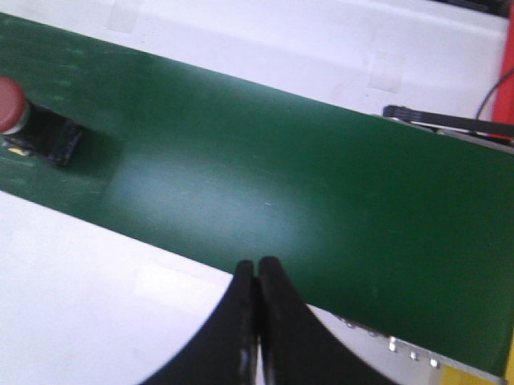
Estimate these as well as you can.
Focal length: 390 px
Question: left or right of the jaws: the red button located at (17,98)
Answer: left

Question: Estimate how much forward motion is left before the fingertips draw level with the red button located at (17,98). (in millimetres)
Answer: 145mm

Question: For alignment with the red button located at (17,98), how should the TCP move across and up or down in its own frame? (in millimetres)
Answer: 147mm left and 34mm up

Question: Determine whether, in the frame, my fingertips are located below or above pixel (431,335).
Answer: above

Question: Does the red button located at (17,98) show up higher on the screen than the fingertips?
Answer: yes

